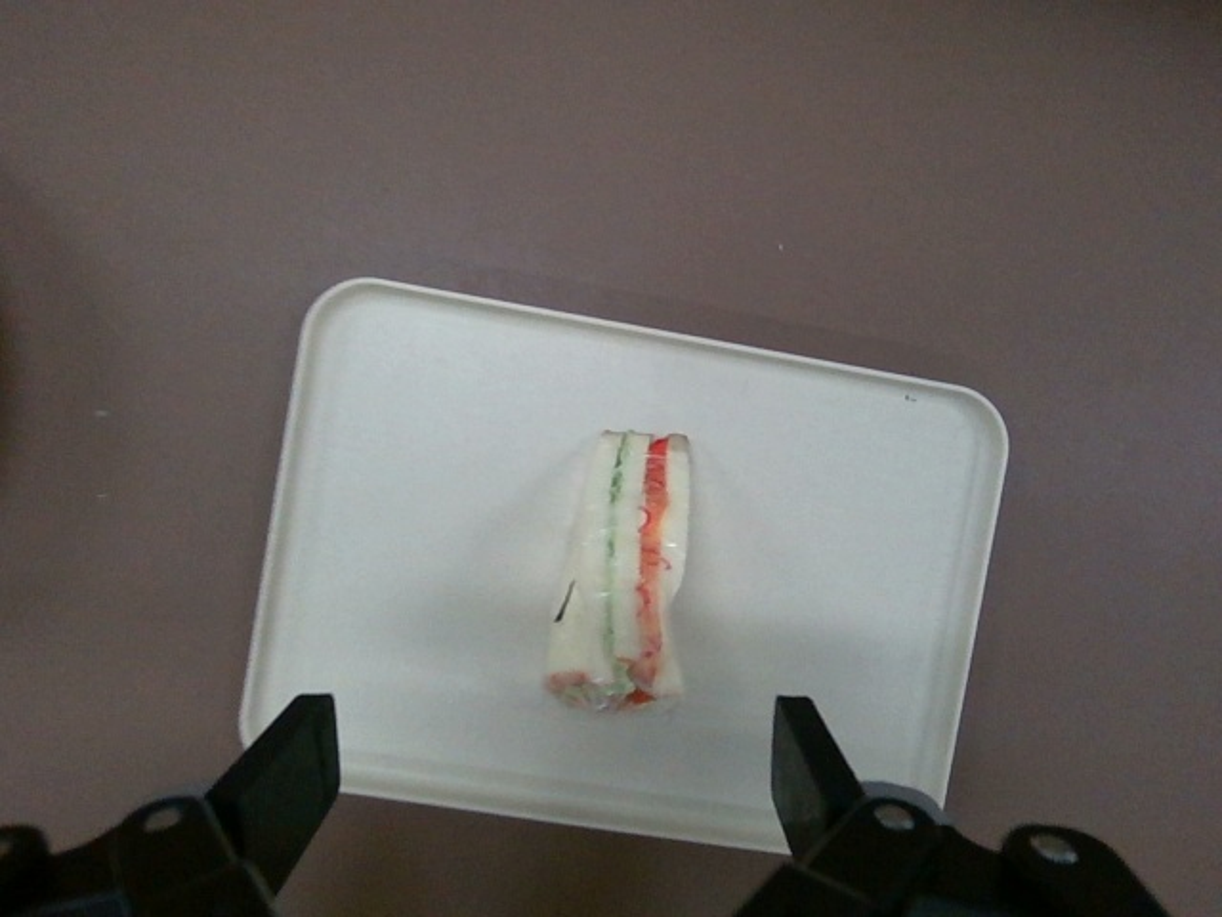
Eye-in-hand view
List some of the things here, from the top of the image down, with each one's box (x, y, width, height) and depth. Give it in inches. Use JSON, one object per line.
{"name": "white tray", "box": [241, 281, 767, 569], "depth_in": 15.2}
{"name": "wrapped sandwich", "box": [546, 432, 143, 279], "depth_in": 11.9}

